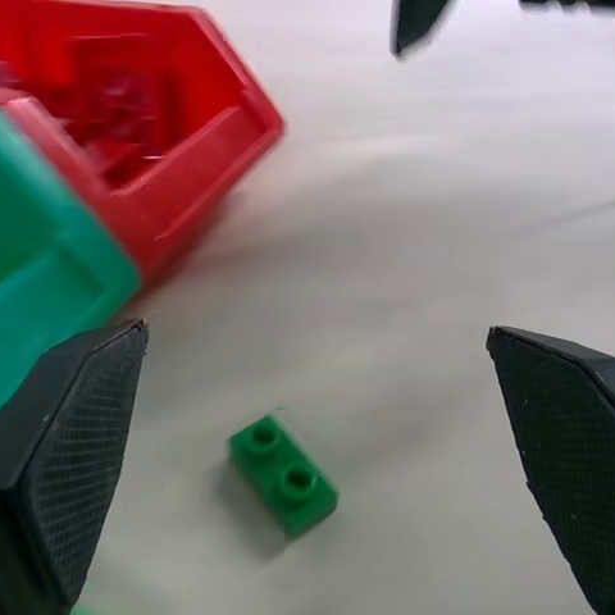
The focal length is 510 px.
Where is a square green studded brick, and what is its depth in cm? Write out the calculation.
Position in the image: (282, 474)
Endpoints: (247, 428), (319, 521)
Apparent size = √((319 − 247)² + (521 − 428)²) = 118 px
Physical size ≈ 3.1 cm
Distance = focal length × physical size / apparent size = 510 × 3.1 / 118 = 13.4 cm
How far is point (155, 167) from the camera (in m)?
0.188
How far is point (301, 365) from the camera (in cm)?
17.3
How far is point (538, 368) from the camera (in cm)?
8.5
